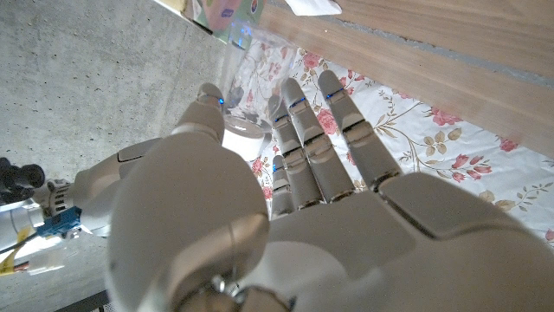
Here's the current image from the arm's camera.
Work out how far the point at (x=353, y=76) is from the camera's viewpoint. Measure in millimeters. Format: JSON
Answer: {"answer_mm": 518}
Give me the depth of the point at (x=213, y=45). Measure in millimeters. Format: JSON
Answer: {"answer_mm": 797}
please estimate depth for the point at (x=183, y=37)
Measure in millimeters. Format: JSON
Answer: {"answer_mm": 714}
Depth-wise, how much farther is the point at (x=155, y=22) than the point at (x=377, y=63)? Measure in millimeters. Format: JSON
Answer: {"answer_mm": 286}
